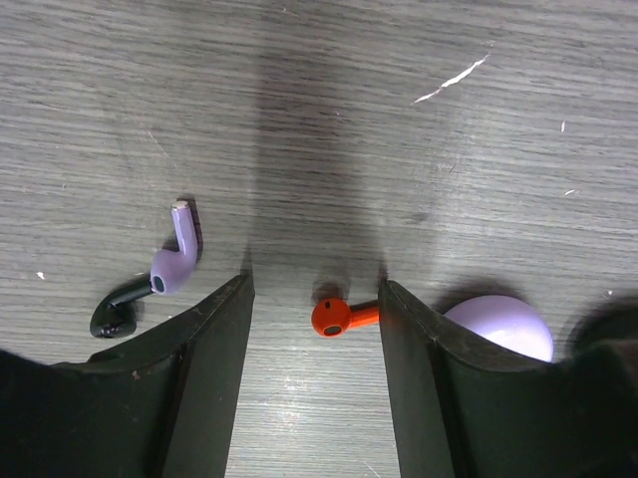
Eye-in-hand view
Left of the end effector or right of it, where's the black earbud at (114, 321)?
Left
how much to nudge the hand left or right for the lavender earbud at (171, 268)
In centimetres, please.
4.8 cm left
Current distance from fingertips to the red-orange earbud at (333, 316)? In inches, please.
0.6 in
